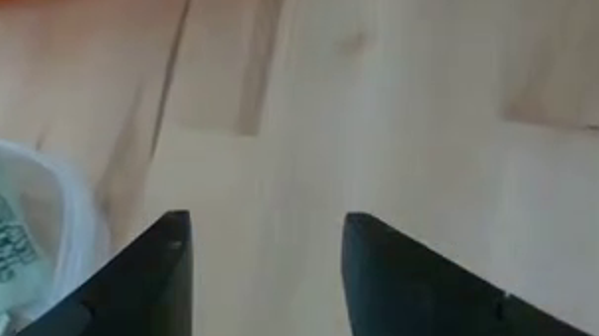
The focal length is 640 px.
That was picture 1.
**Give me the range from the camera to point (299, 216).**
244 mm.

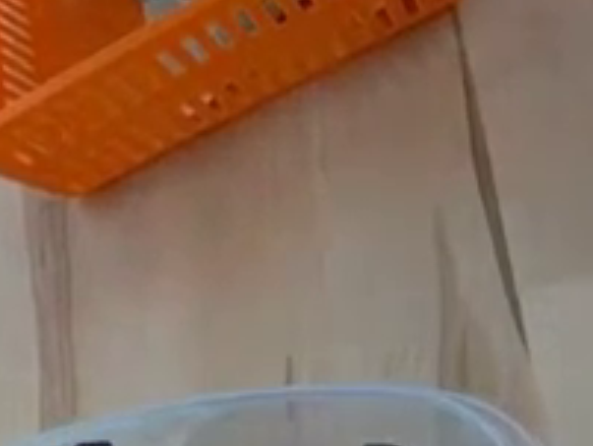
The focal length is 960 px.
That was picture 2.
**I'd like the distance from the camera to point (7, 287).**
283 mm.

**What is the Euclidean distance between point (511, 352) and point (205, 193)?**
96 mm.

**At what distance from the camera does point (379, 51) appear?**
266 mm.

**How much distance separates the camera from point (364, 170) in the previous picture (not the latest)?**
245 mm.

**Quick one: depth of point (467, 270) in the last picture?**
231 mm.

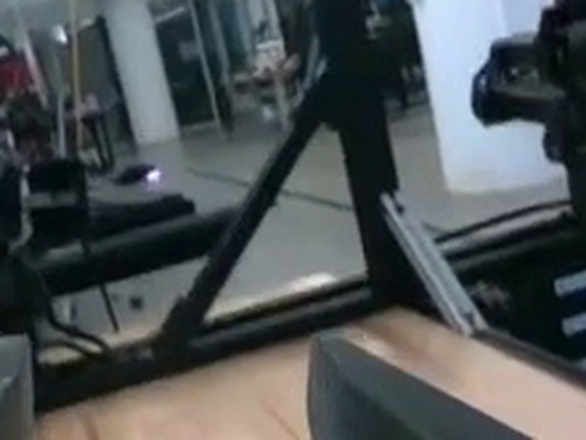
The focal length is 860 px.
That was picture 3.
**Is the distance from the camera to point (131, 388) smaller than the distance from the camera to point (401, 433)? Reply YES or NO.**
NO.

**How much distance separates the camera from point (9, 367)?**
92 mm.

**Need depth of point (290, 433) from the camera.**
611 mm.

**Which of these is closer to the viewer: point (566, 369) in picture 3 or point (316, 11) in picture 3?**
Point (566, 369) in picture 3.

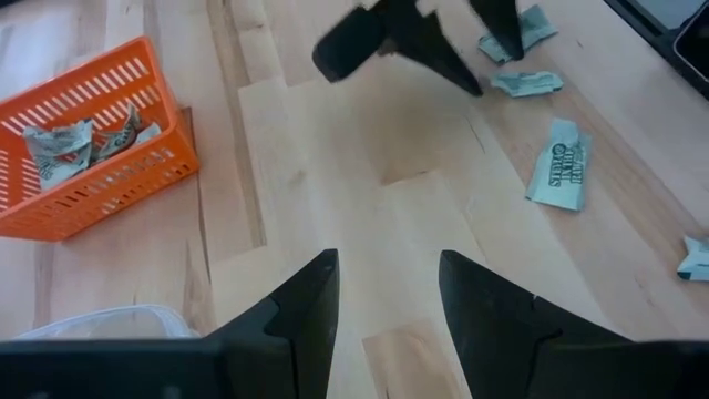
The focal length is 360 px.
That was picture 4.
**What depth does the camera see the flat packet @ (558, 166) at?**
235 mm.

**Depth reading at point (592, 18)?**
291 mm.

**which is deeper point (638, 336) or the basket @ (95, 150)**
The basket @ (95, 150).

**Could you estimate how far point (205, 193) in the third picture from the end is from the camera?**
269 mm.

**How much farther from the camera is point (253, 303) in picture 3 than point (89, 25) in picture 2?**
543 mm.

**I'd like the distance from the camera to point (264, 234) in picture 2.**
256 mm.

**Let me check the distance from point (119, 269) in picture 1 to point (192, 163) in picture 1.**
180 mm.

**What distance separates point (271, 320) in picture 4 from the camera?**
64 mm.

